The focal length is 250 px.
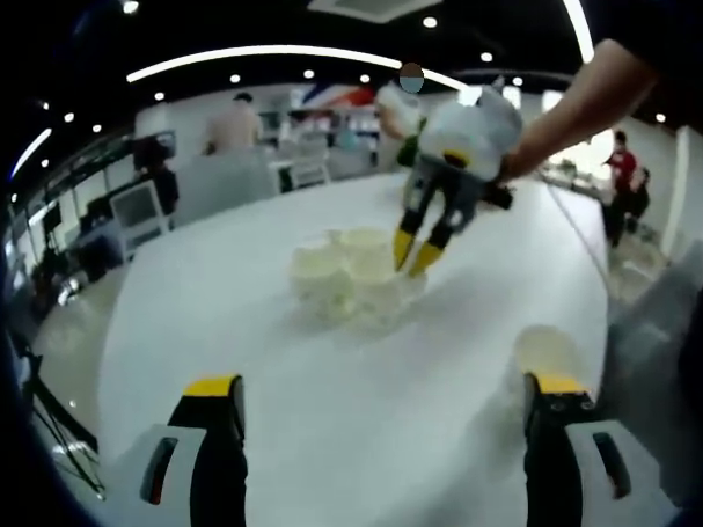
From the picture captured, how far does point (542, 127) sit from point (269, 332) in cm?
43.9

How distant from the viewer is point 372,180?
1.244 m

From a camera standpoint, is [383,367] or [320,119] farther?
[320,119]

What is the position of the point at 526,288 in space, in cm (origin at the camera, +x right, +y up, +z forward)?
(29.7, -4.2, 34.4)

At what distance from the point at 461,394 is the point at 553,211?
971 mm

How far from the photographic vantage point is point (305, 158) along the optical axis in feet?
9.455

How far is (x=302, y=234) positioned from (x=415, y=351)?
439mm

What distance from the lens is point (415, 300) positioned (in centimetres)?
35.0

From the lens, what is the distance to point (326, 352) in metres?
0.279

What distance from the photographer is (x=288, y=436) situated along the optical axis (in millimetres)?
185

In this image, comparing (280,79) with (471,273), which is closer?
(471,273)

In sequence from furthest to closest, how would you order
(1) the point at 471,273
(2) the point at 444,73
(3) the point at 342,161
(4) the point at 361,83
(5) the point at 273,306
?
(4) the point at 361,83 → (2) the point at 444,73 → (3) the point at 342,161 → (1) the point at 471,273 → (5) the point at 273,306

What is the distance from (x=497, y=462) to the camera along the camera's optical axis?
13.3cm

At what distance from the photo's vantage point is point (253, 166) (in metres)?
1.015

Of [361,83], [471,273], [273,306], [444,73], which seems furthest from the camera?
[361,83]

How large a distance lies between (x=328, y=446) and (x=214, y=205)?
3.511ft

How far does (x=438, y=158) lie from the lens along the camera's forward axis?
20.9 cm

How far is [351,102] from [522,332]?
6.028 m

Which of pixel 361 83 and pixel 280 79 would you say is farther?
pixel 361 83

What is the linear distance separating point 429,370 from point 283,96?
5.521m

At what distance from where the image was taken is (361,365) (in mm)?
258

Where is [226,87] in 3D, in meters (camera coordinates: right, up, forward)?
(-2.548, 3.411, 3.440)

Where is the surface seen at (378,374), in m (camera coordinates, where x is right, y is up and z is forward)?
(0.027, -0.119, 0.245)
